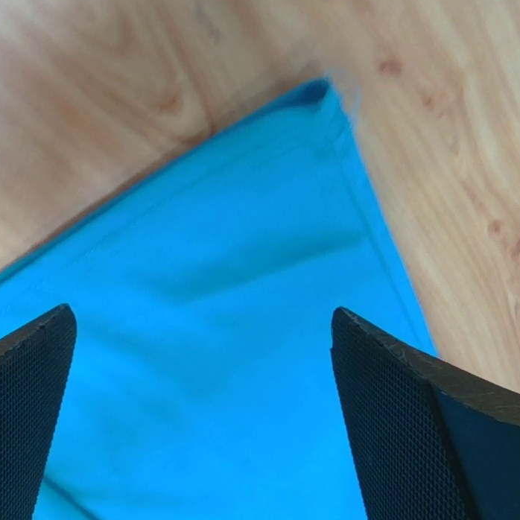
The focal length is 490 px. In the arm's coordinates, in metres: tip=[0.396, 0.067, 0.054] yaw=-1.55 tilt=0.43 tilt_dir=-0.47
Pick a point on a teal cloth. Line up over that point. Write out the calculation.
Teal cloth: pixel (205, 273)
Where the gripper would land: (178, 251)
Offset right in the image ≈ 0.011 m
Offset up in the image ≈ -0.011 m
Image right, in the arm's axes = (cos(yaw), sin(yaw)) = (cos(-1.55), sin(-1.55)) = (0.021, -1.000)
Image up, in the arm's axes = (-sin(yaw), cos(yaw)) = (1.000, 0.021)
Move = offset right · image right + offset up · image up = 0.011 · (0.021, -1.000) + (-0.011) · (1.000, 0.021) = (-0.011, -0.011) m
Target = tip + move = (0.396, 0.067) + (-0.011, -0.011) = (0.385, 0.056) m
Length of the move = √((-0.011)² + (-0.011)²) = 0.016 m
Lined up to begin with (within 0.02 m)? 0.016 < 0.02, so yes
